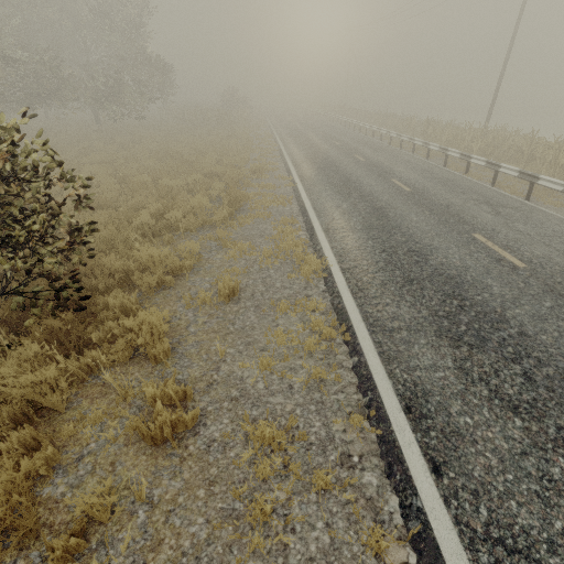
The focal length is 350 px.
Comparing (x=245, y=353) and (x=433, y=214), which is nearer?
(x=245, y=353)

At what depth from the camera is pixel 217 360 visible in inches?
189

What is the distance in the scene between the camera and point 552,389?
3879mm

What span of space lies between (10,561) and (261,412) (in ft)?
7.44

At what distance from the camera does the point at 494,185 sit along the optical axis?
13337 mm

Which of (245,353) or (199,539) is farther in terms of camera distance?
(245,353)

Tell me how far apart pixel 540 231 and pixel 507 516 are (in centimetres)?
784

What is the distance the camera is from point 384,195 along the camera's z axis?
11.2 m

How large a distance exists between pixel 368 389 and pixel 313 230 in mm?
5261

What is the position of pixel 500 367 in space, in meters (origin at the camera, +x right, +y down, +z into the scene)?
(2.71, 1.05, 4.23)

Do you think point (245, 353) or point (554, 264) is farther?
point (554, 264)

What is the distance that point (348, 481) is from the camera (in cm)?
329

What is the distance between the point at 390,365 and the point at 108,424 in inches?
130

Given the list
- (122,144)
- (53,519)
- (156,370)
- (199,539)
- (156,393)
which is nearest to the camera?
(199,539)

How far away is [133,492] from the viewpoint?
329 centimetres

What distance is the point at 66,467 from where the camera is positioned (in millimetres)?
3550

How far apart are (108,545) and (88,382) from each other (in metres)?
2.12

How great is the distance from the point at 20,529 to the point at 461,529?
135 inches

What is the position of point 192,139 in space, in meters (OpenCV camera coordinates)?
(-5.78, -9.32, 23.04)

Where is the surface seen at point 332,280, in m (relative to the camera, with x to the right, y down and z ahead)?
(0.94, -0.04, 6.48)

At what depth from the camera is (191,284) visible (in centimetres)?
663

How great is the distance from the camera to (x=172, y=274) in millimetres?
7009

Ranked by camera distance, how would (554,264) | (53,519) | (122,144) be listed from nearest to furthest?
1. (53,519)
2. (554,264)
3. (122,144)
